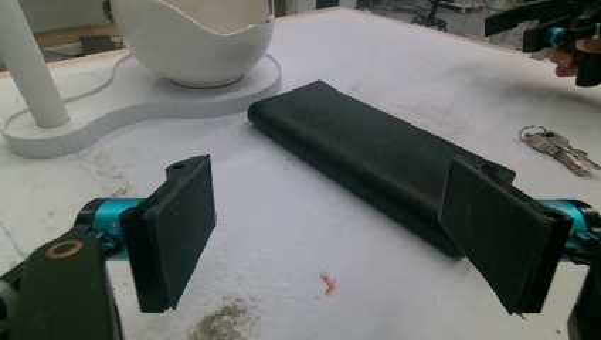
Q1. Compute the depth of point <47, 251> in camera coordinates. Report lengths in mm. No need to be exact.
A1. ~61 mm

Q2. I'd like the distance from the camera to the keys at <560, 148>. Report lengths in mm. No need to be exact.
A2. ~273 mm

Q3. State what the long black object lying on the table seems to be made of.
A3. It seems to be made of leather or a leather-like material.

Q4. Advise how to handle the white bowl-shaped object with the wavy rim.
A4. Grip it gently and keep it steady, as it may be breakable.

Q5. is point <243, 104> behind point <296, 145> depth-wise
A5. yep

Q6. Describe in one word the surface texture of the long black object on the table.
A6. Pebbled

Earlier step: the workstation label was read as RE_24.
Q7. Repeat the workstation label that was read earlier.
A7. RE_24

